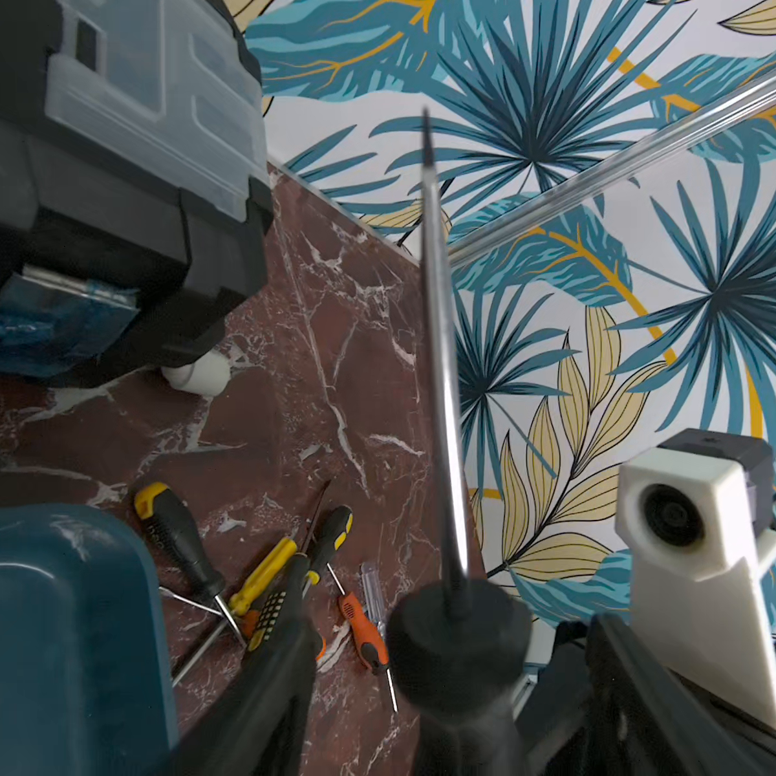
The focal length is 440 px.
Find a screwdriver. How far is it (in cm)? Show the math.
Position in the image: (164, 515)
Endpoints: (146, 486), (245, 642)
Span in pixels = √((245 - 146)² + (642 - 486)²) = 185 px
Actual span ≈ 13.3 cm
Depth = focal length × actual span / span in pixels = 440 × 13.3 / 185 = 31.6 cm
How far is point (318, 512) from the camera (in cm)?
43.6
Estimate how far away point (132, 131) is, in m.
0.18
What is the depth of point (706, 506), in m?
0.12
